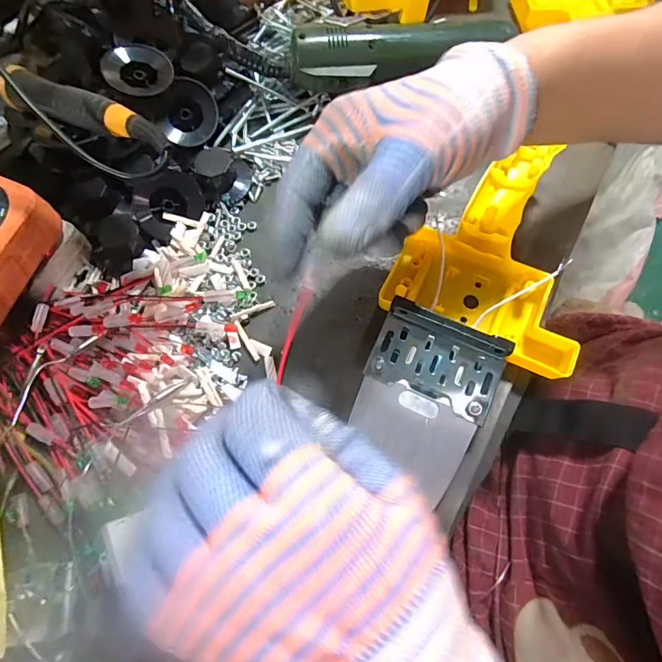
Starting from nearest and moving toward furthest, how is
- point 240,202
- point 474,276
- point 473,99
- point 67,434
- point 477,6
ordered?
point 473,99 < point 67,434 < point 474,276 < point 240,202 < point 477,6

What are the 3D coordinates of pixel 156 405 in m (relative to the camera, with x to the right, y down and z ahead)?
(-0.107, 0.046, 0.266)

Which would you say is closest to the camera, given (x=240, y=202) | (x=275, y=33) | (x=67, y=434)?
(x=67, y=434)

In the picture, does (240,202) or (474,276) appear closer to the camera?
(474,276)

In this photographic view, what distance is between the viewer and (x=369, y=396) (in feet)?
0.857

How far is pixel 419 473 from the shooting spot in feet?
0.820

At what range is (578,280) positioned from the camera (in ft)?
3.491

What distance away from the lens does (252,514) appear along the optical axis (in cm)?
13.3

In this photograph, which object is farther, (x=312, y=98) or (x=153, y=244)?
(x=312, y=98)

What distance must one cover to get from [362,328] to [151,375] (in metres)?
0.140

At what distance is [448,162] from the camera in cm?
18.6

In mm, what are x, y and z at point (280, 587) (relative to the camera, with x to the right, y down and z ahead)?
(-15, 74, 126)

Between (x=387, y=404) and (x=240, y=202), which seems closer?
(x=387, y=404)

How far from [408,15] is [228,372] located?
33.8 cm

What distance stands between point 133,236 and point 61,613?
0.229m

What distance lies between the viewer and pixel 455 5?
408mm

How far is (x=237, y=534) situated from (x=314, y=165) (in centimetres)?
15.5

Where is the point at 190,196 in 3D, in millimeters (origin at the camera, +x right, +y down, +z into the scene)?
(-102, -97, 315)

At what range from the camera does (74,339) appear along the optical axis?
0.934ft

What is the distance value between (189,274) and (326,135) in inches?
5.98

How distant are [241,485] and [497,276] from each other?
235mm

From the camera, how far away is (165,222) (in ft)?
1.030

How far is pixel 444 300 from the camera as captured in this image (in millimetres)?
300
